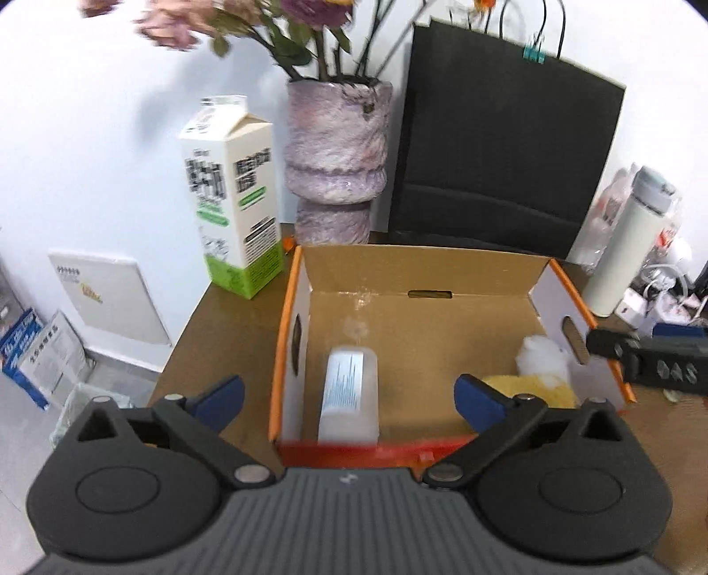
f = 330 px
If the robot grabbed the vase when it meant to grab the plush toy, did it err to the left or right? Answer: Left.
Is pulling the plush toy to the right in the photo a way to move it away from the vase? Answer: Yes.
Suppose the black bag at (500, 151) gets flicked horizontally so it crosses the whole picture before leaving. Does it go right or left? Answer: Left.
